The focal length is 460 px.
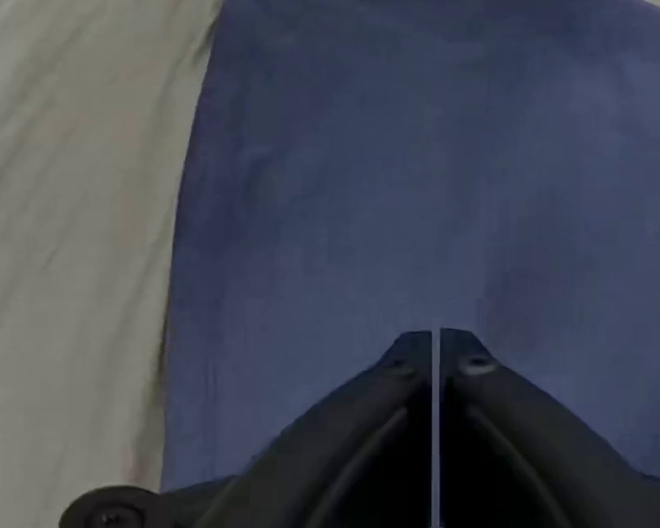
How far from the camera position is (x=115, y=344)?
0.16 m

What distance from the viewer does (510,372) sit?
90 mm

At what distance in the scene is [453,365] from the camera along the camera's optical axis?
3.70 inches

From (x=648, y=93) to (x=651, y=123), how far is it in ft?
0.05

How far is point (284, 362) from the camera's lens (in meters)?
0.16

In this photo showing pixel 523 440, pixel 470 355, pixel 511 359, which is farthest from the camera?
pixel 511 359

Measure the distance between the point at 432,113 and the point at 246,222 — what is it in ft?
0.28

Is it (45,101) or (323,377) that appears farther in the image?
(45,101)

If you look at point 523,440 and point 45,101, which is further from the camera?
point 45,101

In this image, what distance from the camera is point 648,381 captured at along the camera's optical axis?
14.8cm

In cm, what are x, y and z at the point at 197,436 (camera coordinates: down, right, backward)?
(6.0, -4.7, -15.4)

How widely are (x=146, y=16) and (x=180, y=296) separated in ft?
0.46

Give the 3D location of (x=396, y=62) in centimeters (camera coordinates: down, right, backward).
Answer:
(-8.4, 2.6, -17.8)

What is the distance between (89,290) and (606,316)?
19.5 cm

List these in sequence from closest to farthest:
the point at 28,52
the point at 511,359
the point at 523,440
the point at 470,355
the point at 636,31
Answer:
the point at 523,440 < the point at 470,355 < the point at 511,359 < the point at 636,31 < the point at 28,52

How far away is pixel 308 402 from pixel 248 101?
0.385ft

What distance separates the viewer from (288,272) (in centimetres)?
16.4

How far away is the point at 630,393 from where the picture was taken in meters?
0.15

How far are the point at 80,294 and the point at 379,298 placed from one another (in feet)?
0.38

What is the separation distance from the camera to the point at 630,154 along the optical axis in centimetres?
16.5

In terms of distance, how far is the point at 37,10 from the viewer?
0.21 meters

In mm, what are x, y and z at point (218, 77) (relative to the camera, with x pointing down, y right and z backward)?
(-76, -51, -185)

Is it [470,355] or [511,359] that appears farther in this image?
[511,359]
